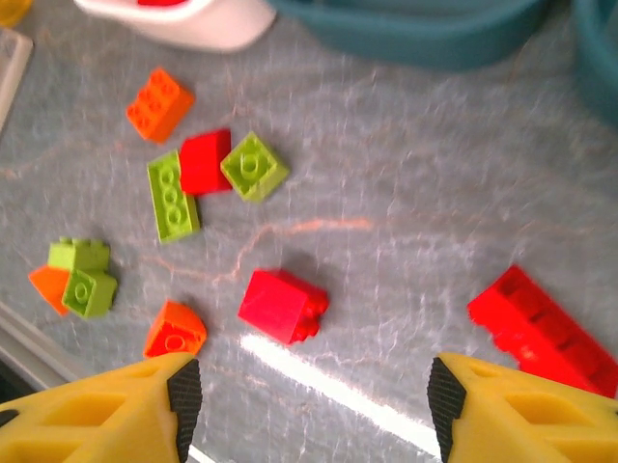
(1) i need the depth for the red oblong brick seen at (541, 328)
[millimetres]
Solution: 163 mm
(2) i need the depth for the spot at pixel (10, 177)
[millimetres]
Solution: 389 mm
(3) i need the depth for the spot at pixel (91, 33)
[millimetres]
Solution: 358 mm
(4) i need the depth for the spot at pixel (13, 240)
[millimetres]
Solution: 377 mm
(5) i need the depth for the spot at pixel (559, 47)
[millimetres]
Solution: 199 mm
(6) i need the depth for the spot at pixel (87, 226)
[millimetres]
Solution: 334 mm
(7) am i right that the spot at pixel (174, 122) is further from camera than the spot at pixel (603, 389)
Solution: yes
